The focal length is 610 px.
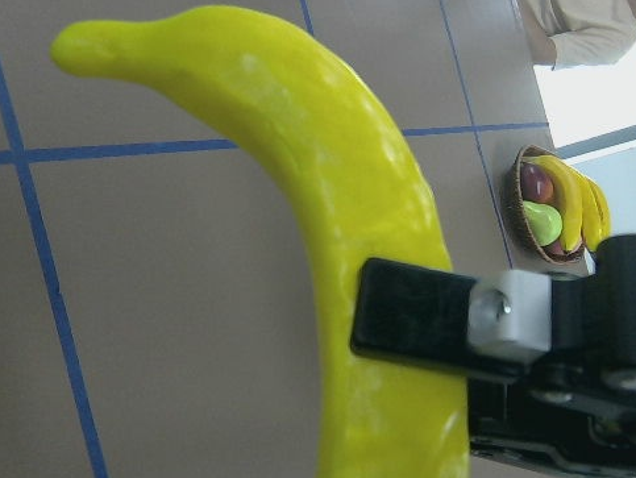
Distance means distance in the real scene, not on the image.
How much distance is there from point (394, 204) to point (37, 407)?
14.03 inches

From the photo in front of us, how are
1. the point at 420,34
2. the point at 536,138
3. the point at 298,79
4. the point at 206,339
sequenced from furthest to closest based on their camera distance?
the point at 536,138, the point at 420,34, the point at 206,339, the point at 298,79

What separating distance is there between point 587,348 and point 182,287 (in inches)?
17.21

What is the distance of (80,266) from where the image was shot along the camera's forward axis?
0.471 m

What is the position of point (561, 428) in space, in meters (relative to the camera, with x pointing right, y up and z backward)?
(0.070, -0.054, -0.174)

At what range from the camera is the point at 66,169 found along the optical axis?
1.569 feet

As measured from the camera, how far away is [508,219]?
108.6 cm

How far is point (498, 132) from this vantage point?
113.2 cm

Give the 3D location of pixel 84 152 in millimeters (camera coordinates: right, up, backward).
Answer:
(-186, 69, -492)

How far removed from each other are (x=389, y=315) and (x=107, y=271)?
1.239ft

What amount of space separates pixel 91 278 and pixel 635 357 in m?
0.423

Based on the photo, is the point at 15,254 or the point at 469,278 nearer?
the point at 469,278

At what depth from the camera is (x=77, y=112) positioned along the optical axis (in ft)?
1.621

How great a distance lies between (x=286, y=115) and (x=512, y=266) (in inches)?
37.83

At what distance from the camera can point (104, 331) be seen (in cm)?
47.5

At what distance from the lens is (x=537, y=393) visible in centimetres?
15.2

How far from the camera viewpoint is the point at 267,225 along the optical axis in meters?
0.630

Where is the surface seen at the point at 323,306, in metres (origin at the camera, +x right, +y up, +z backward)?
(0.001, -0.018, -0.167)

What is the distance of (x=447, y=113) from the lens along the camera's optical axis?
0.988m

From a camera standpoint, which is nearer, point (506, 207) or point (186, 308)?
point (186, 308)

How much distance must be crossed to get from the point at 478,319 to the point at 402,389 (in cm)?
2.8

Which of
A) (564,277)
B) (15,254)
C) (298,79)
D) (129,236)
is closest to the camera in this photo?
(564,277)

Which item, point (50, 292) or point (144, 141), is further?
point (144, 141)
